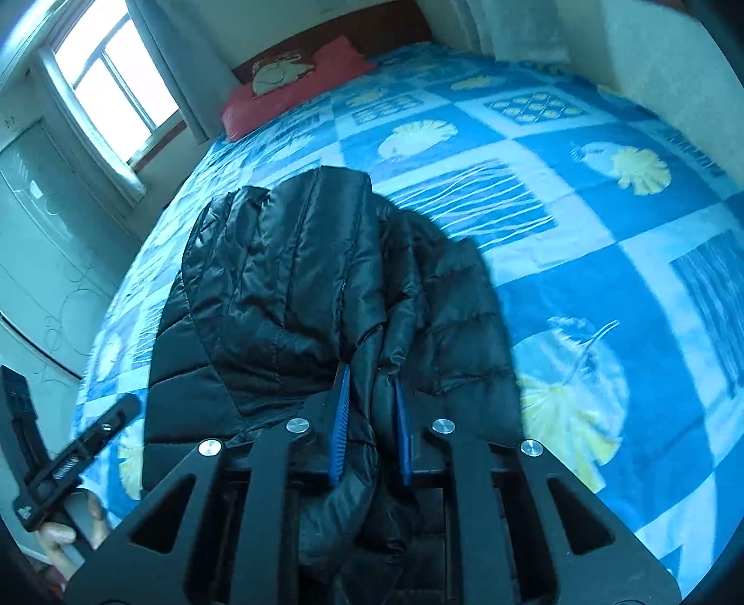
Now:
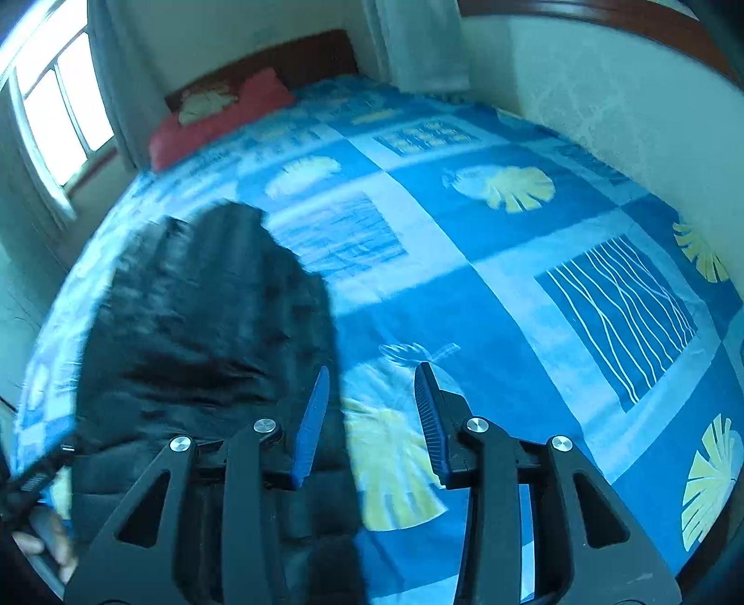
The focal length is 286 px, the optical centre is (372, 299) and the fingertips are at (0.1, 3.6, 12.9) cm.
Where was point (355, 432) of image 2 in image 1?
[528, 407]
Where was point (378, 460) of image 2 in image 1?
[548, 437]
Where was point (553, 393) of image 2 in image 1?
[686, 375]
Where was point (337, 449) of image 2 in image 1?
[514, 425]
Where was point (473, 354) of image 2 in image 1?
[630, 333]
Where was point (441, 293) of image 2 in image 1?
[595, 269]
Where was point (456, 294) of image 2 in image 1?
[609, 271]
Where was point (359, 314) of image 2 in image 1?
[523, 283]
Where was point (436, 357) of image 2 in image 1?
[602, 333]
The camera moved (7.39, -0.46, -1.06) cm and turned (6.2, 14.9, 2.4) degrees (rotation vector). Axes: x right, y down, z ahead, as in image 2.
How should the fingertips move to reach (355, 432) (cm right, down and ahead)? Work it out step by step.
In image 1: (528, 407)
Lens distortion: too large to triangulate
Depth by eye ~ 17.9 cm
Right of the camera ~ -1.2 cm
Down from the camera ~ 9.0 cm
From the fingertips = (right, down, depth) - fingertips = (-1.2, 9.0, 17.9) - (0.1, 3.6, 12.9) = (-1.3, 5.4, 5.0) cm
Between the fingers? no
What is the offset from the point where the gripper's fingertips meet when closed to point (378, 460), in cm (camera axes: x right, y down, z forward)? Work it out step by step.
In image 1: (548, 437)
Lens distortion: too large to triangulate
Depth by eye ~ 16.4 cm
Right of the camera ~ 0.4 cm
Down from the camera ~ 10.4 cm
From the fingertips = (right, down, depth) - fingertips = (0.4, 10.4, 16.4) - (0.1, 3.6, 12.9) = (0.3, 6.8, 3.5) cm
Between the fingers? no
